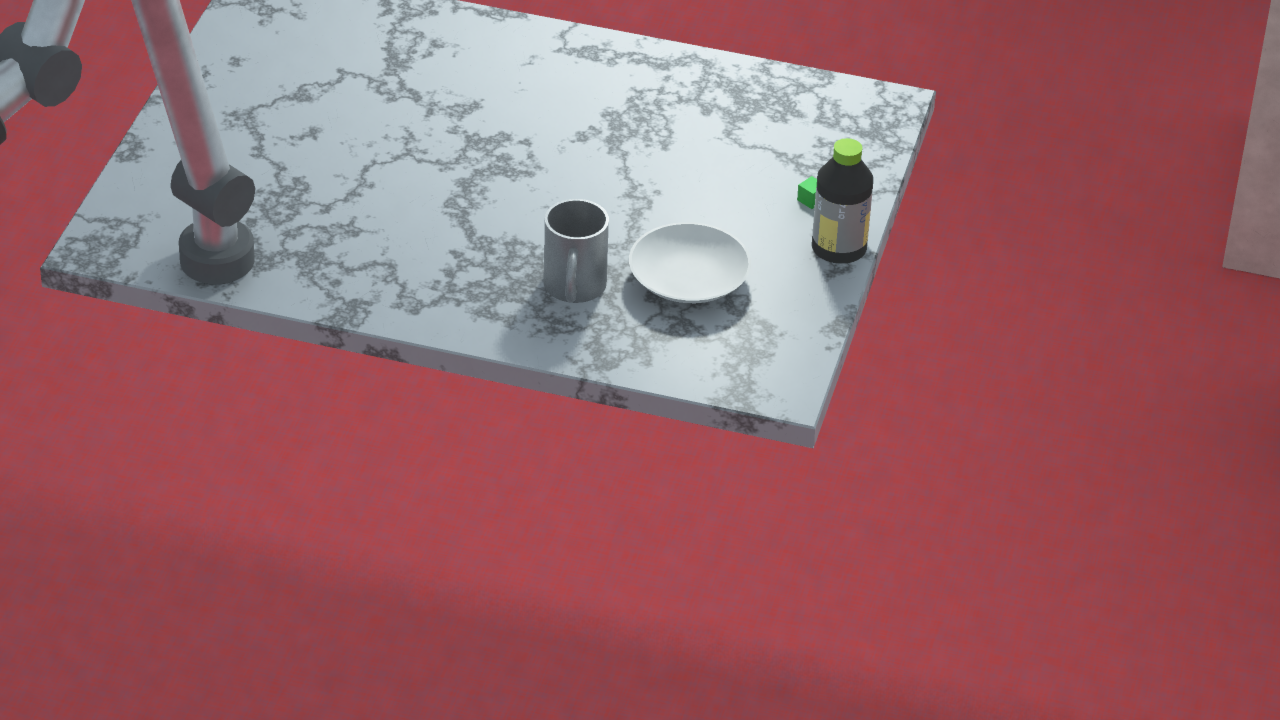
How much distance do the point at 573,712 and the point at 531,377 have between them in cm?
93.2

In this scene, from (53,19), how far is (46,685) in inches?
53.77

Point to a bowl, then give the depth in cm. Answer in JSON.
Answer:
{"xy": [689, 262], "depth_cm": 377.0}

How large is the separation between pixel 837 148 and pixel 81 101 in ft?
6.538

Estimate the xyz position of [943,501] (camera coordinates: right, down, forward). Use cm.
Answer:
(41.1, 19.2, 478.8)

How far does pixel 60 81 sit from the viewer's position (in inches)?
132.62

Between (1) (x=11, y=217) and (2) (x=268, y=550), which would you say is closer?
(2) (x=268, y=550)

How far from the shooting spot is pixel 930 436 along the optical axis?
192.34 inches

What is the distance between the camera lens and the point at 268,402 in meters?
4.894

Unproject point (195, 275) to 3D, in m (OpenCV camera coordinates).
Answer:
(-0.467, -0.089, 3.717)

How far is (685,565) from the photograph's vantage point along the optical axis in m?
4.679

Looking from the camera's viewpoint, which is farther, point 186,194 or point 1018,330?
point 1018,330

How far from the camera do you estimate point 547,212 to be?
3.695 m

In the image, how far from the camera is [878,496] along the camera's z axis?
188.63 inches

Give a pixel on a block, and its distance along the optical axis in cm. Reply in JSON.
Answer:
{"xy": [807, 192], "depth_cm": 384.3}

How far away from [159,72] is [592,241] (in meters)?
0.483

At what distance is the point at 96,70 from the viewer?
545.3 centimetres

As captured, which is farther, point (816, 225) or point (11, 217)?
point (11, 217)

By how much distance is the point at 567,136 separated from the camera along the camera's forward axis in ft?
12.909
